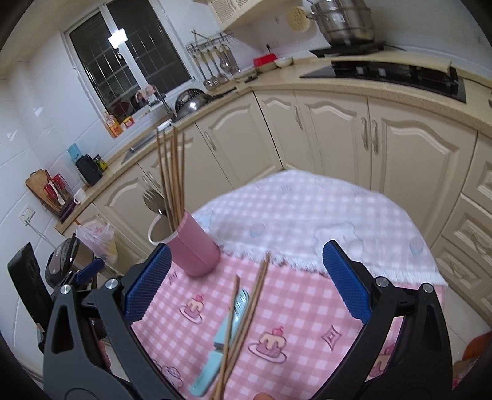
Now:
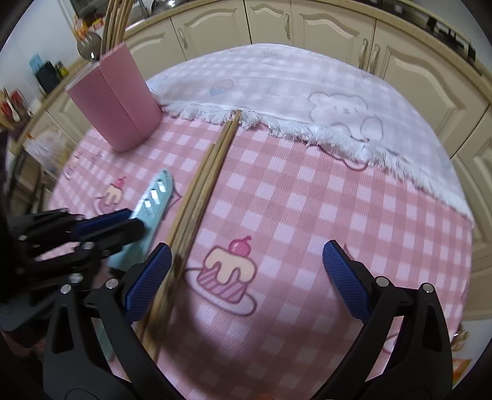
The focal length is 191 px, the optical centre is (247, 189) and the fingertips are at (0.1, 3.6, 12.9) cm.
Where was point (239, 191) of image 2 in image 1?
[275, 304]
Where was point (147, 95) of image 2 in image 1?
[208, 242]
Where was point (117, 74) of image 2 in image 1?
[190, 237]
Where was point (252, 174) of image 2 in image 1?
[281, 294]
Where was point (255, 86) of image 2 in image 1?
[279, 229]
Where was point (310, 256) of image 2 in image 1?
[312, 332]
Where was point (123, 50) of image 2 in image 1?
[189, 219]
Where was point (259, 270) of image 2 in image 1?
[287, 341]
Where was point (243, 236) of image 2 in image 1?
[279, 326]
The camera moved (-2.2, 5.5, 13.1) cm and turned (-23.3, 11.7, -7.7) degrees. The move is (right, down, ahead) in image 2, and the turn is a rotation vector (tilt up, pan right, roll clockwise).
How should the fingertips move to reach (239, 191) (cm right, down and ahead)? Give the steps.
Same point in image 1: (275, 304)
Lens distortion: too large to triangulate
Depth by eye ~ 14.2 cm
Right of the camera = (x - centre x) * depth / focal length = (239 - 247) * 14.2 / 191 = -0.6 cm
Down from the camera = (y - centre y) * depth / focal length = (191 - 189) * 14.2 / 191 = 0.1 cm
Offset = (right, down, depth) - fingertips = (-0.6, 0.1, 14.2) - (0.1, 3.6, 12.9) = (-0.7, -3.5, 1.3) cm
Between the fingers? no
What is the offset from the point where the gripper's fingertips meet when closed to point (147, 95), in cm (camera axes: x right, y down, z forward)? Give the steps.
Same point in image 1: (208, 242)
Lens distortion: too large to triangulate
Depth by eye ~ 17.1 cm
Right of the camera ~ -11.2 cm
Down from the camera ~ -10.5 cm
Offset = (right, down, depth) - fingertips = (-11.2, -10.5, 17.1) - (0.1, 3.6, 12.9) = (-11.3, -14.1, 4.2) cm
Between the fingers? no
